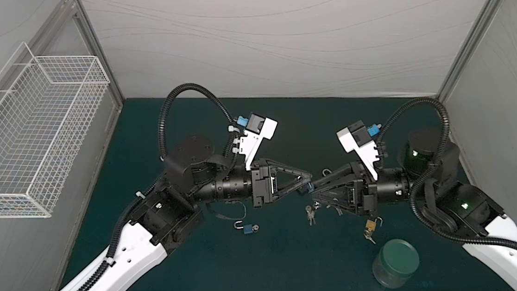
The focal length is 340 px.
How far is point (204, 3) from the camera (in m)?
0.980
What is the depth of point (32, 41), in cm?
80.9
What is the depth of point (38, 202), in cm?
56.9
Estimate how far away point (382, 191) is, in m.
0.547
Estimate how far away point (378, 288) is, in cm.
83.5
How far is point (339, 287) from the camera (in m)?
0.835
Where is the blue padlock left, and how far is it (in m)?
(248, 229), 0.917 m
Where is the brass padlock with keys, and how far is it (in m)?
(370, 227), 0.926 m
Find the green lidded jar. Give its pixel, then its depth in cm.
(397, 260), 76.7 cm
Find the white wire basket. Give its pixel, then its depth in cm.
(15, 153), 69.7 cm
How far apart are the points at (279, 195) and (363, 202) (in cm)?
13.8
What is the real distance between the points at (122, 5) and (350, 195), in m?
0.845
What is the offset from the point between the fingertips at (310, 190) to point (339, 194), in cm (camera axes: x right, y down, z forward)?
5.4, 1.0, 1.3
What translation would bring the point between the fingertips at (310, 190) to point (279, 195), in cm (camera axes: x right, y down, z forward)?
-5.5, 0.2, -3.6
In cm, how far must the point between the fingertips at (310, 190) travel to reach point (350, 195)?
7.0
